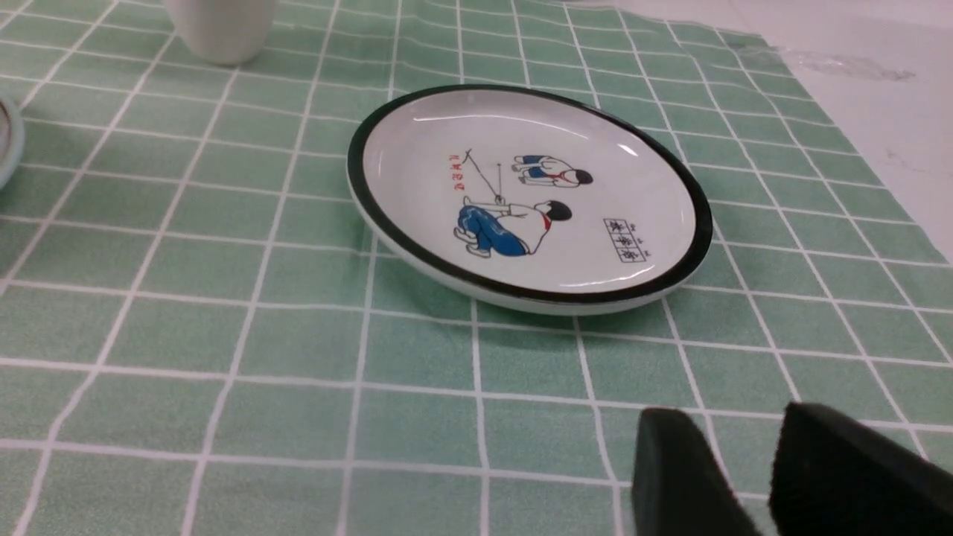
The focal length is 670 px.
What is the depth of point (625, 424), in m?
0.276
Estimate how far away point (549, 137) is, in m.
0.413
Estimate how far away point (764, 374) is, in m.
0.311
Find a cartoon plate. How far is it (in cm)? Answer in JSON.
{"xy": [520, 134], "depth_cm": 41.1}
